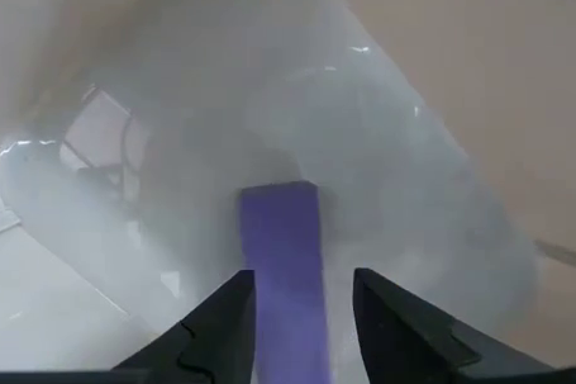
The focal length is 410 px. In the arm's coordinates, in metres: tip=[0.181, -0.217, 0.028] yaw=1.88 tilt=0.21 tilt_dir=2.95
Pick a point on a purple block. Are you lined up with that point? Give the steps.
Purple block: at (288, 290)
Going straight down, the gripper lands at: (294, 258)
Gap right in the picture ≈ -0.002 m
Gap up in the picture ≈ -0.011 m
Picture right, in the arm's axes = (cos(yaw), sin(yaw)) = (cos(1.88), sin(1.88)) = (-0.304, 0.953)
Picture up, in the arm's axes = (-sin(yaw), cos(yaw)) = (-0.953, -0.304)
Move = gap right × picture right + gap up × picture up = -0.002 × (-0.304, 0.953) + (-0.011) × (-0.953, -0.304) = (0.011, 0.001) m
Target = tip + move = (0.181, -0.217) + (0.011, 0.001) = (0.192, -0.216) m
Length of the move = √(0.011² + 0.001²) = 0.011 m
Lined up (within 0.02 m)? 0.011 < 0.02, so yes
